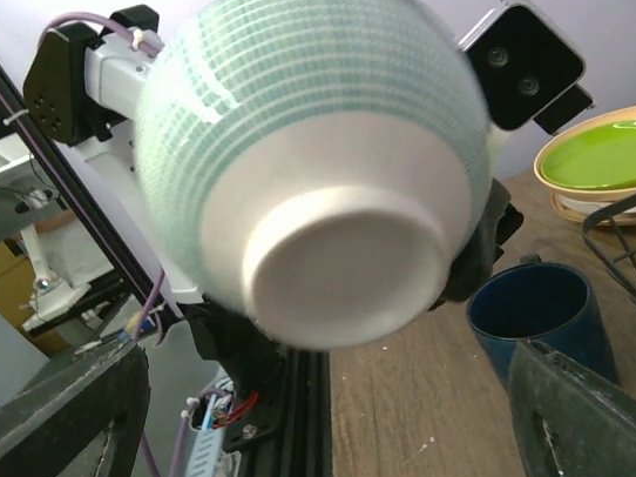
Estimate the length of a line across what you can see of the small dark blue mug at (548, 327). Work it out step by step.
Physical size ≈ 8.0 cm
Edge pixels: (483, 348), (598, 312)
Size in the image = √((598 - 483)² + (348 - 312)²) = 121 px
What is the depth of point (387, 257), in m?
0.106
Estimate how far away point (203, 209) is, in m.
0.108
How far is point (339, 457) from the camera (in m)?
0.400
